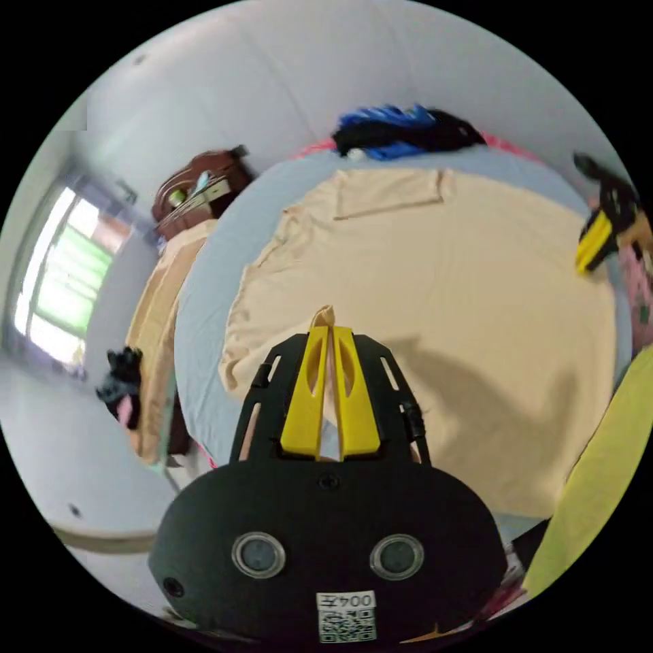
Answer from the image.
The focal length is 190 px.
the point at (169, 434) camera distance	56 in
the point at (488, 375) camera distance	8 in
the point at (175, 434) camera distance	58 in
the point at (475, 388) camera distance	8 in
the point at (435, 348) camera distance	10 in
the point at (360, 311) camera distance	13 in
